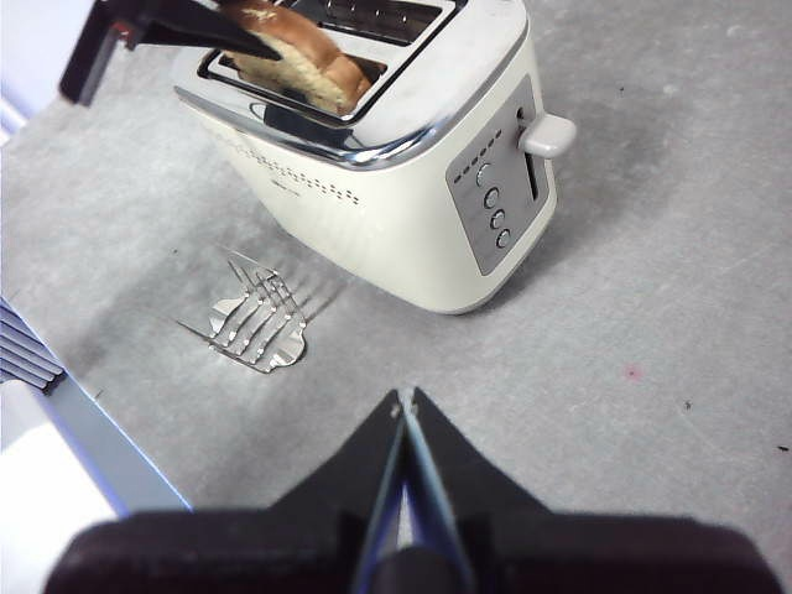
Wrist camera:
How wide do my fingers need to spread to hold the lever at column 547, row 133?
2.7 centimetres.

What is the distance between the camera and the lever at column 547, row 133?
32.7 centimetres.

